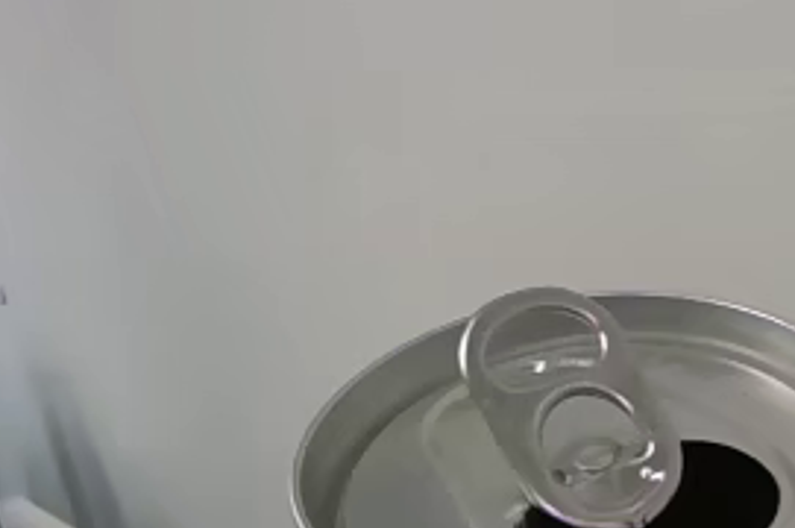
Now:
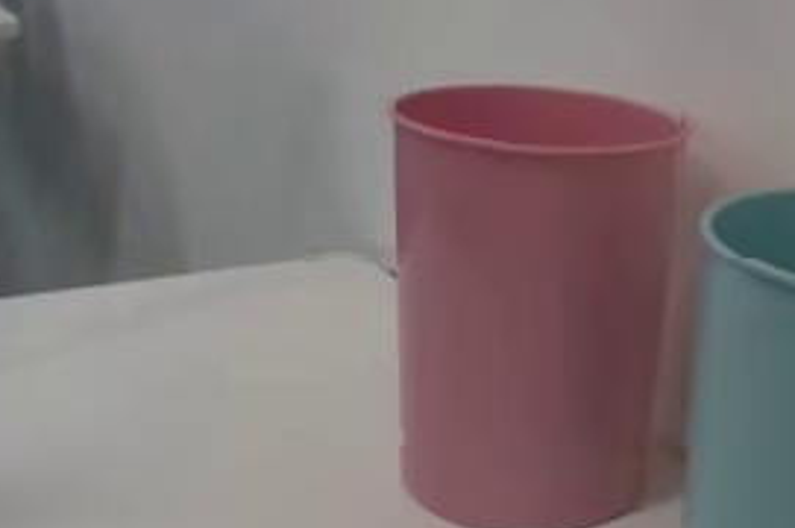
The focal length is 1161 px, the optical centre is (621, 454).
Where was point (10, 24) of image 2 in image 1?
out of view
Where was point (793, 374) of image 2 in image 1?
out of view
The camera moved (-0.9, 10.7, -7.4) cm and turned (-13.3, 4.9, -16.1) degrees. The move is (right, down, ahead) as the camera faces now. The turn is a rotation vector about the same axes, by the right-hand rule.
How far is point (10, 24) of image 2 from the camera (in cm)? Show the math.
Match in image 1: out of view, so can't triangulate
Estimated depth: about 147.7 cm
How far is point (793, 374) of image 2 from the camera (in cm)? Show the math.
Match in image 1: out of view, so can't triangulate
Estimated depth: about 41.8 cm
